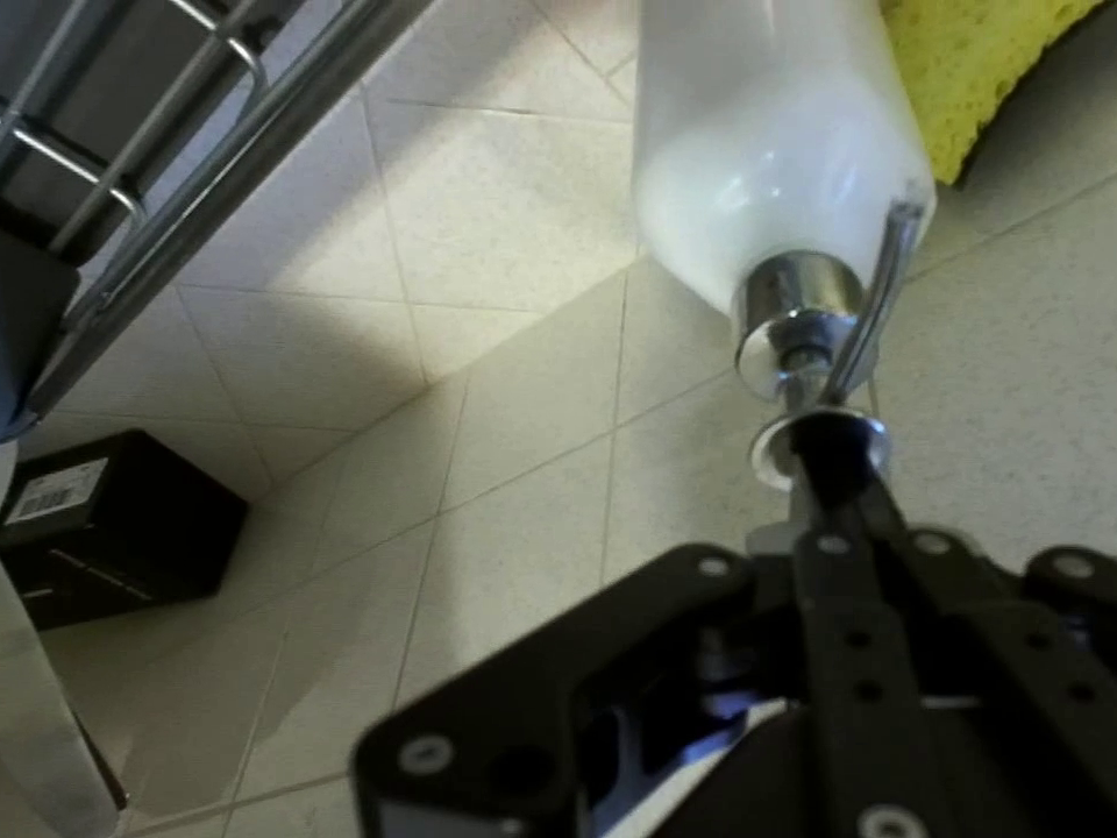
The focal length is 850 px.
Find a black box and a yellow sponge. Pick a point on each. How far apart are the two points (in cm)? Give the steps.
Black box: pixel (121, 528), depth ~ 47.3 cm
Yellow sponge: pixel (974, 69), depth ~ 24.1 cm
Gap across the image ~ 42.1 cm
Depth gap = 47.3 - 24.1 = 23.2 cm
Straight-line distance = sqrt(gap across the image**2 + depth gap**2) = sqrt(42.1**2 + 23.2**2) = 48.1 cm
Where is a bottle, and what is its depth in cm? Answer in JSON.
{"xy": [776, 150], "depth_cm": 18.5}
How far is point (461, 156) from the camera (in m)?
0.345
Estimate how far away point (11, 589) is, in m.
0.260
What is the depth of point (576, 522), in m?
0.326
